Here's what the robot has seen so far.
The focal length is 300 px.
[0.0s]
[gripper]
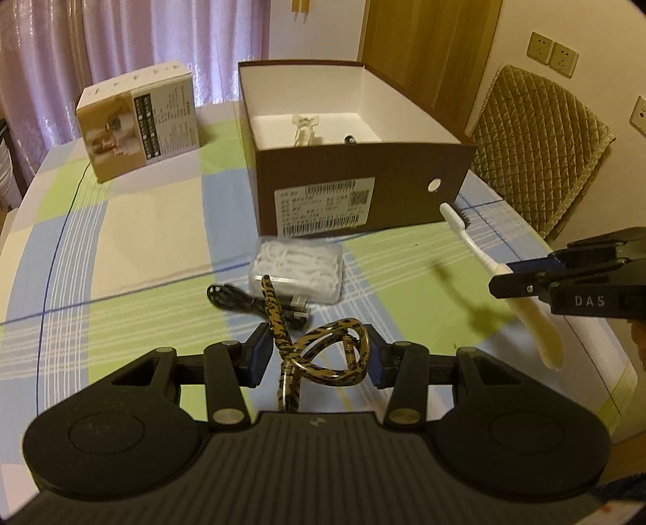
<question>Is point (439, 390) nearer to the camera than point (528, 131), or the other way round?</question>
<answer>point (439, 390)</answer>
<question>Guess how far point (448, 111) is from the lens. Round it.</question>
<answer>86 centimetres</answer>
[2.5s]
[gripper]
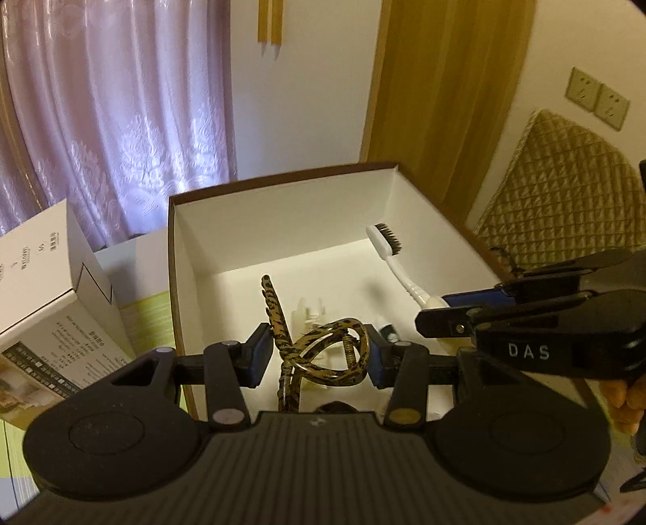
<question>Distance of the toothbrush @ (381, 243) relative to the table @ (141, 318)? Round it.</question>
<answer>26 centimetres</answer>
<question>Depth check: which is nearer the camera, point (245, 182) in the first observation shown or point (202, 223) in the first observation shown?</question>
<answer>point (202, 223) in the first observation shown</answer>
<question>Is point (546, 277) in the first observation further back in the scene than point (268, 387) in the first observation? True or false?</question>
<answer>false</answer>
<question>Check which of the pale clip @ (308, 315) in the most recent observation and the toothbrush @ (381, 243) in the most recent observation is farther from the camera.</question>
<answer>the pale clip</answer>
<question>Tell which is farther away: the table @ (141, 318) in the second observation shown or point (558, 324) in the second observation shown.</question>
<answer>the table @ (141, 318) in the second observation shown</answer>
